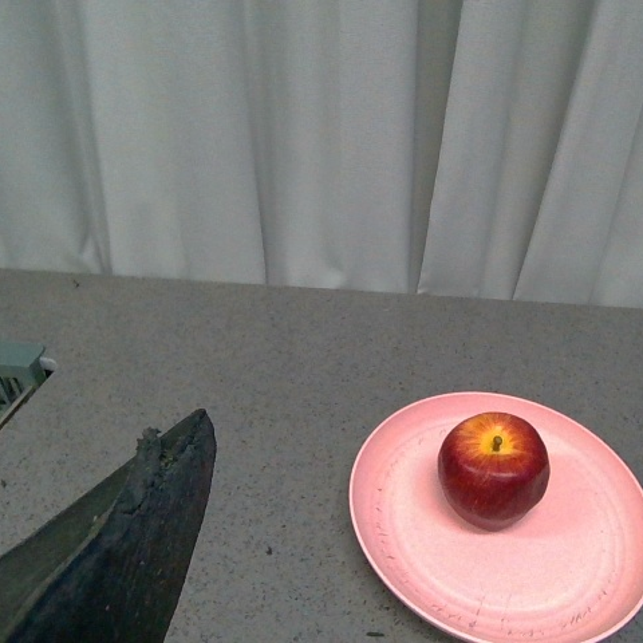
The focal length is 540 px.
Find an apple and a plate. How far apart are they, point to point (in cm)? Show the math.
Apple: at (492, 461), depth ≈ 36.9 cm
Plate: at (563, 576), depth ≈ 37.1 cm
Difference across the image ≈ 9.6 cm
Depth difference = 37.1 - 36.9 = 0.2 cm
Distance = sqrt(difference across the image^2 + depth difference^2) = sqrt(9.6^2 + 0.2^2) = 9.6 cm
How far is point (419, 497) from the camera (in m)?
0.421
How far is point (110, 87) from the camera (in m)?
0.578
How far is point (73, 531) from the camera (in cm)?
6.8
